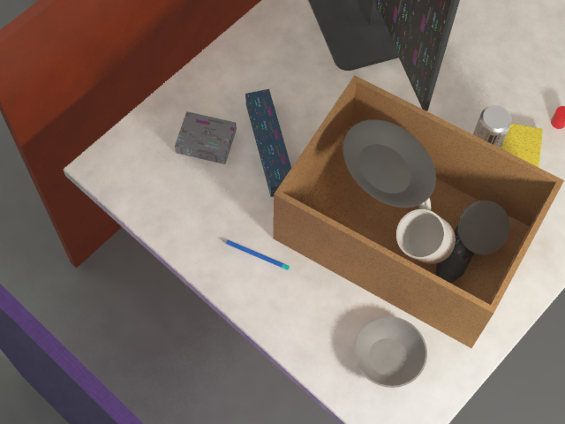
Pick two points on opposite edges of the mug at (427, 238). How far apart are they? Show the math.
True size ≈ 9.3 cm
Opposite edges: (408, 214), (443, 259)
Size in pixels = √((443 - 408)² + (259 - 214)²) = 57 px
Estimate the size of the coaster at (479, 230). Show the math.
True size ≈ 8.9 cm
Opposite edges: (465, 246), (502, 208)
Size in pixels = √((502 - 465)² + (246 - 208)²) = 53 px
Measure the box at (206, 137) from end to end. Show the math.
True size ≈ 9.5 cm
Opposite edges: (179, 131), (231, 143)
Size in pixels = √((231 - 179)² + (143 - 131)²) = 53 px
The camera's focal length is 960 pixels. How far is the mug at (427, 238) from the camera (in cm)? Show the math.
Depth = focal length · true size / size in pixels = 960 · 9.3 / 57 = 156.6 cm
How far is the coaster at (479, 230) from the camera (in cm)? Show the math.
Depth = focal length · true size / size in pixels = 960 · 8.9 / 53 = 161.2 cm
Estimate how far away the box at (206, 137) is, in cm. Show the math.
Depth = focal length · true size / size in pixels = 960 · 9.5 / 53 = 172.1 cm
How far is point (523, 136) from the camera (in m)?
1.728
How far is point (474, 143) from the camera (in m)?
1.561
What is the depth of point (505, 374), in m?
2.226
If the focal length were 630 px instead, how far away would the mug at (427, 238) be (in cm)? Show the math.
Depth = focal length · true size / size in pixels = 630 · 9.3 / 57 = 102.8 cm
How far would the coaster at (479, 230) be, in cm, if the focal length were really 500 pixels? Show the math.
Depth = focal length · true size / size in pixels = 500 · 8.9 / 53 = 84.0 cm
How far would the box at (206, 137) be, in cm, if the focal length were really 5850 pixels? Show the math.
Depth = focal length · true size / size in pixels = 5850 · 9.5 / 53 = 1048.6 cm
